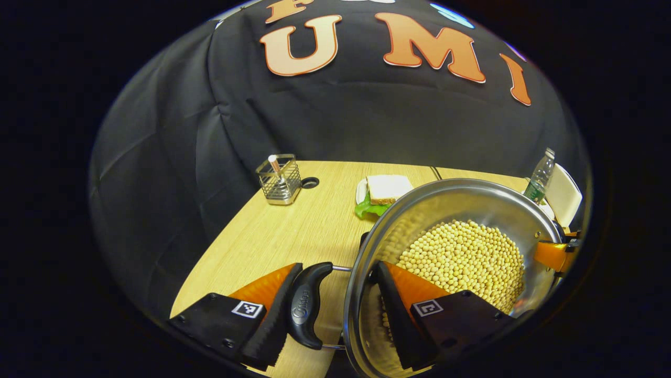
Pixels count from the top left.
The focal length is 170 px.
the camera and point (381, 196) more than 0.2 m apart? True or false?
True.
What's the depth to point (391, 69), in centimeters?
33.8 cm.
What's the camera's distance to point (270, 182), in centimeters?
34.1 cm.
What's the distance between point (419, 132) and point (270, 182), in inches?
18.1 in.
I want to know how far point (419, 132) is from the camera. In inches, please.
17.7 in.
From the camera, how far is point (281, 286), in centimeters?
9.4 cm.
